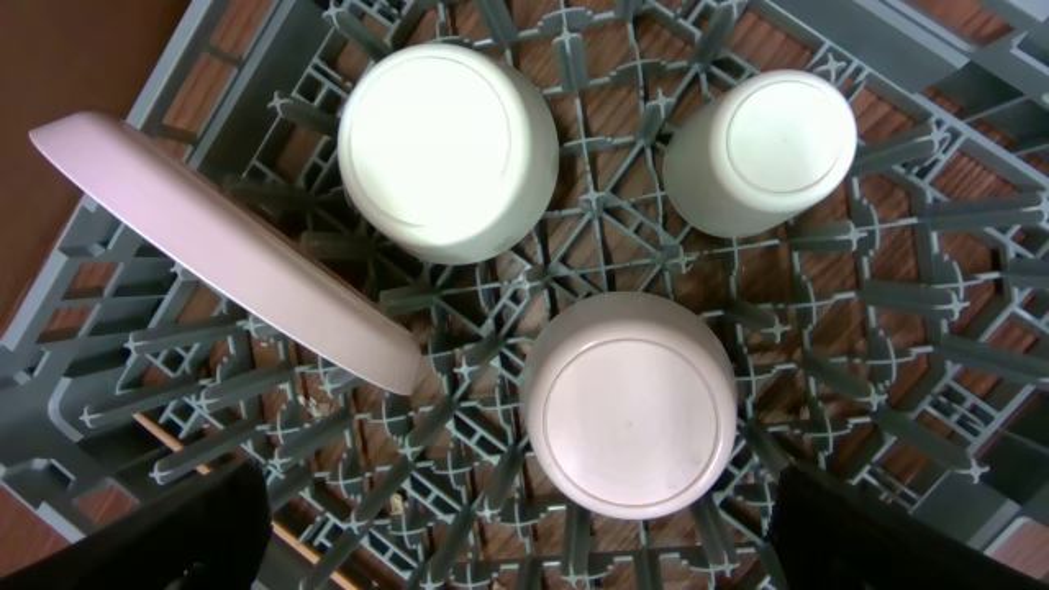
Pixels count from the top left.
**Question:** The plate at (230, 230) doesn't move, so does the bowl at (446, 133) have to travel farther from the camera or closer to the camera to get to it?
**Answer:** closer

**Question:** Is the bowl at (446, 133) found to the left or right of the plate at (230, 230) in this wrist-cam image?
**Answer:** right

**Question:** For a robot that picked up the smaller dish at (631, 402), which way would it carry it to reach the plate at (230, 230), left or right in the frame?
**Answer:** left

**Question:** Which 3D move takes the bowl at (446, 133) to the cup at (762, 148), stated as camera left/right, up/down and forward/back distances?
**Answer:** right by 13.4 centimetres / down by 1.9 centimetres / back by 4.4 centimetres

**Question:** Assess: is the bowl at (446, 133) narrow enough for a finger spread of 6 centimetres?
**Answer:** no

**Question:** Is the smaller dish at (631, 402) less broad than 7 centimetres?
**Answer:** no

